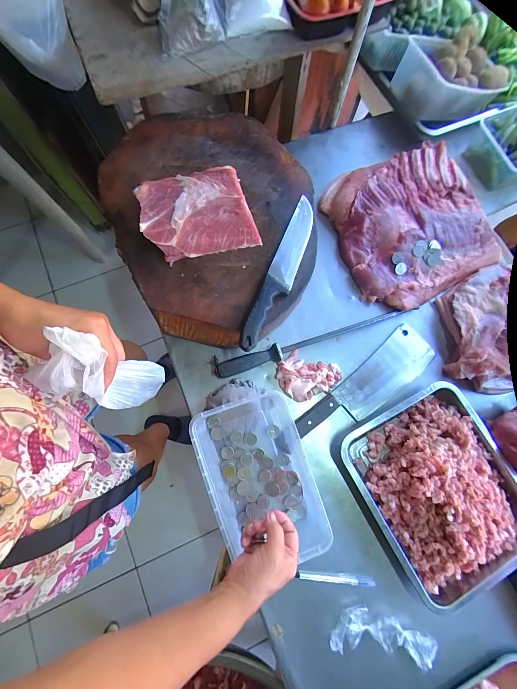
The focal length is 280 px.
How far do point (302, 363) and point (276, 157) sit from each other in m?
0.41

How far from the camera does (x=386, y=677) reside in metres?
0.45

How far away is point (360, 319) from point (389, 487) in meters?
0.32

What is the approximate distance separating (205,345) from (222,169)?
0.32 metres

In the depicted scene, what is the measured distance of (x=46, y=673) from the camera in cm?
24.9

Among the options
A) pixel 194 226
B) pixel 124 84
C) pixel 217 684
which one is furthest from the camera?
pixel 217 684

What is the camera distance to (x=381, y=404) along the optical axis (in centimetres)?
55.6

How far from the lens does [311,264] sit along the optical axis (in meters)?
0.52

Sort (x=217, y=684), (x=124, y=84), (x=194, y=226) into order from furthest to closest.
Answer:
(x=217, y=684), (x=124, y=84), (x=194, y=226)

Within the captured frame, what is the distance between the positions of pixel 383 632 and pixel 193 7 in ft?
3.61

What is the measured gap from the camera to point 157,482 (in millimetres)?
1097

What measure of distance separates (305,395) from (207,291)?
0.27 m

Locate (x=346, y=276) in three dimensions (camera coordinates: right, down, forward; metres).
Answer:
(0.193, -0.150, 0.623)

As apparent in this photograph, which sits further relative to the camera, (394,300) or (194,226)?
(394,300)

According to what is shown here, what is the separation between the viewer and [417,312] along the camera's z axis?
60.7 centimetres

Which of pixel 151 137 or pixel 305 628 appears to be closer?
pixel 305 628

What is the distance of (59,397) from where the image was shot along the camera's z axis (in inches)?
13.60

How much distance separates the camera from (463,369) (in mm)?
542

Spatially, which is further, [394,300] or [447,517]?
[394,300]

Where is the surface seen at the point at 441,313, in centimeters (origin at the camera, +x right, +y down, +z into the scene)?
(38.3, -6.5, 59.6)

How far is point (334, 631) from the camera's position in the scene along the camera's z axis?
45.7 cm

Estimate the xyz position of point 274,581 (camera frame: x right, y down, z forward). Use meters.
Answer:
(0.019, 0.291, 0.348)

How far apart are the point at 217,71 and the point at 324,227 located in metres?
0.35
